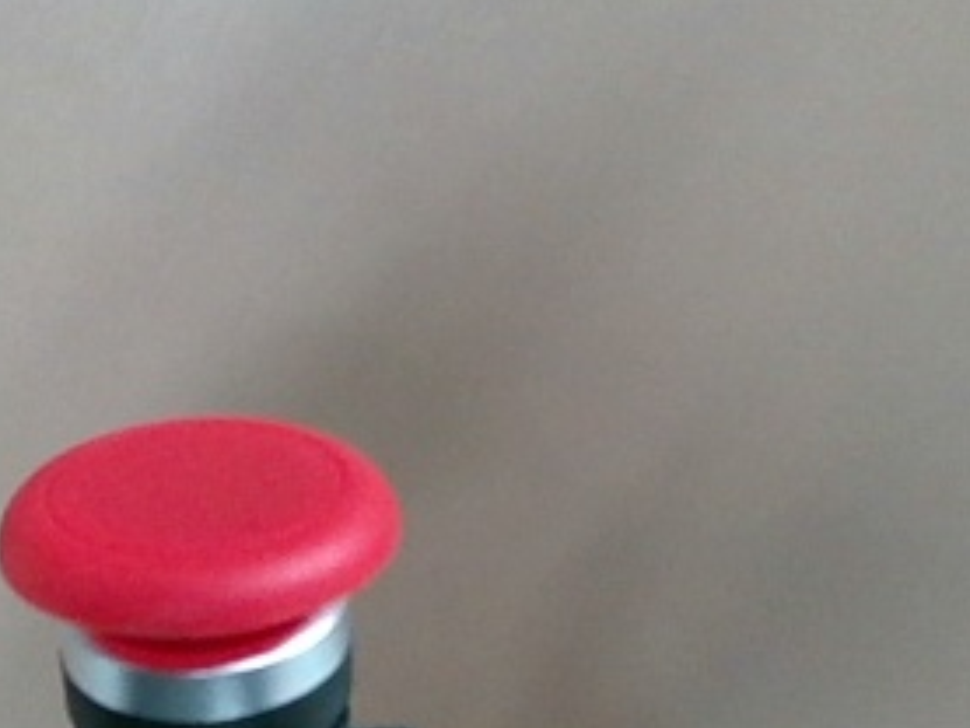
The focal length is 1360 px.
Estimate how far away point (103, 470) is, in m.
0.14
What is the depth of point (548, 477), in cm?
40.7
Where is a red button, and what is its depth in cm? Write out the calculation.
Position in the image: (183, 540)
Endpoints: (10, 579), (394, 502)
Span in pixels = √((394 - 10)² + (579 - 502)²) = 392 px
Actual span ≈ 3.7 cm
Depth = focal length × actual span / span in pixels = 1360 × 3.7 / 392 = 12.8 cm
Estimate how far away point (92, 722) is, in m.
0.13
